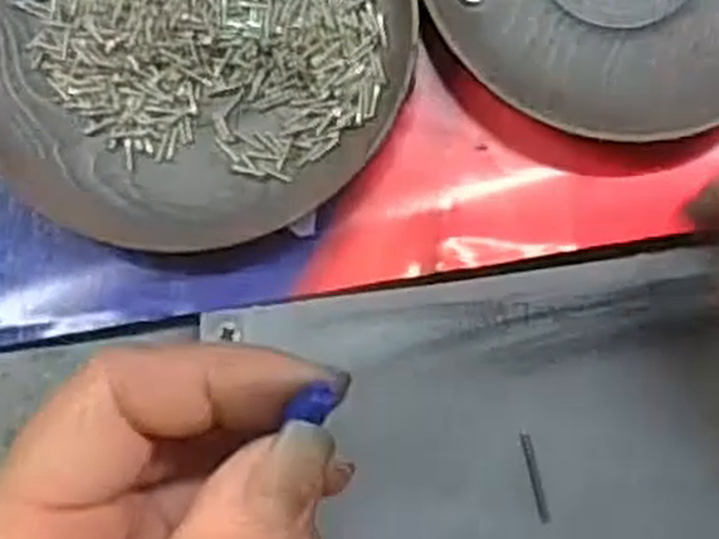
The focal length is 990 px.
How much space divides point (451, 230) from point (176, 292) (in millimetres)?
74

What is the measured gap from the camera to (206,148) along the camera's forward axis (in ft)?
0.870

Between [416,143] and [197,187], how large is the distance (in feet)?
0.194

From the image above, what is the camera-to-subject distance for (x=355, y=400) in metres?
0.256

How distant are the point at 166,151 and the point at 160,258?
2.8 cm

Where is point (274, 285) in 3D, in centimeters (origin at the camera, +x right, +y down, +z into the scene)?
(-2.1, 0.4, 26.3)

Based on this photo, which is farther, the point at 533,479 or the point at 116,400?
the point at 533,479

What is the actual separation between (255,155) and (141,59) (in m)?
0.039

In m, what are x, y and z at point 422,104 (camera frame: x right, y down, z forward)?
(0.018, -0.046, 0.270)

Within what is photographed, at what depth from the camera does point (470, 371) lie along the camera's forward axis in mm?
255

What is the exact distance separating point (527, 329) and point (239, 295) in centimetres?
7.5

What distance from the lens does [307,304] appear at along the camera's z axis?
26.0 cm

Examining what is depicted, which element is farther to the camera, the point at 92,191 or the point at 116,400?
the point at 92,191

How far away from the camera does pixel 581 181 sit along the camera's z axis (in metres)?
0.261

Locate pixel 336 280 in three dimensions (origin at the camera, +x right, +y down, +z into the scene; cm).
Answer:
(-0.6, 0.3, 26.3)

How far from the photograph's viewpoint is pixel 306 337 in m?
0.258

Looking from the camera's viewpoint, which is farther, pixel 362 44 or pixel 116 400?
pixel 362 44

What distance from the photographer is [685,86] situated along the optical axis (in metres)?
0.258

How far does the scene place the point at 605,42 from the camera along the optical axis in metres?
0.263

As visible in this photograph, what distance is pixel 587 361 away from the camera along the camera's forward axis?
254 millimetres

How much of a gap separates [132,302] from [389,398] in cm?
7.1
